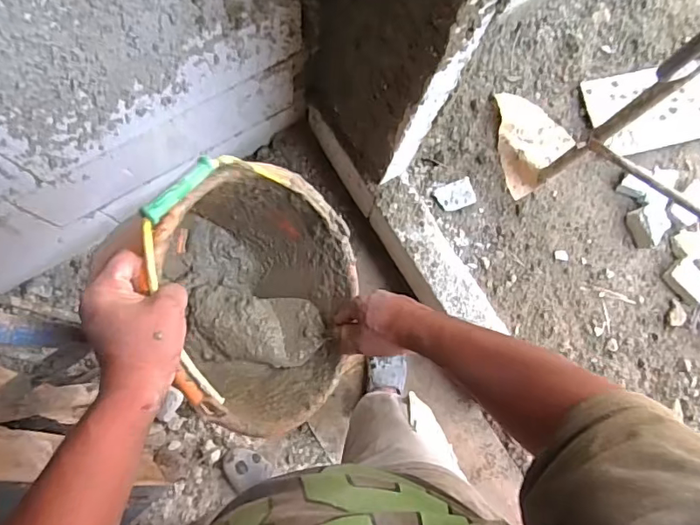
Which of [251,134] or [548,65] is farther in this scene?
[548,65]

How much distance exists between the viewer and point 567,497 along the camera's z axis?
12.43 inches

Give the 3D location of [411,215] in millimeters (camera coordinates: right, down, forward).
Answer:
(142, -107, 1155)

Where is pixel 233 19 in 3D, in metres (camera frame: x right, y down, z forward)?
(-0.185, -0.385, 0.820)

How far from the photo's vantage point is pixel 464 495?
54.9cm

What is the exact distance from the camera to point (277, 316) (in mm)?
684

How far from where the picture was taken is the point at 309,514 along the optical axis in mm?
341

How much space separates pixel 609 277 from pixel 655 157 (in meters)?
0.408

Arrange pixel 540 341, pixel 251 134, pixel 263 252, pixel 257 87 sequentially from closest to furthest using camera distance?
pixel 263 252 < pixel 257 87 < pixel 251 134 < pixel 540 341

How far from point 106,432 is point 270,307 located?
328 mm

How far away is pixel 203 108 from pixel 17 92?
0.347m

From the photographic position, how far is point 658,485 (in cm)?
28.0

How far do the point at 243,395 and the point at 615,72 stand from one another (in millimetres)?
1515

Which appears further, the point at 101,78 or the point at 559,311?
the point at 559,311

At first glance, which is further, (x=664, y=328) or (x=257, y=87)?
(x=664, y=328)

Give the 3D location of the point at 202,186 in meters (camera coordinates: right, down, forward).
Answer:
(-0.135, -0.069, 0.468)

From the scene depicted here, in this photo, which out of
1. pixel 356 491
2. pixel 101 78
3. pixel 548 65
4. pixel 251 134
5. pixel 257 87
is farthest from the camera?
pixel 548 65

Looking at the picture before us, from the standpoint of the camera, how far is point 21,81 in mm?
698

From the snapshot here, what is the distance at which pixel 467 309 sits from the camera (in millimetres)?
1129

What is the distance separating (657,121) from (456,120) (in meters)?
0.623

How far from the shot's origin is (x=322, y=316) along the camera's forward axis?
0.690 meters

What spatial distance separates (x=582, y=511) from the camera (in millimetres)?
298

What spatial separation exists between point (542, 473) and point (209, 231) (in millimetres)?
516
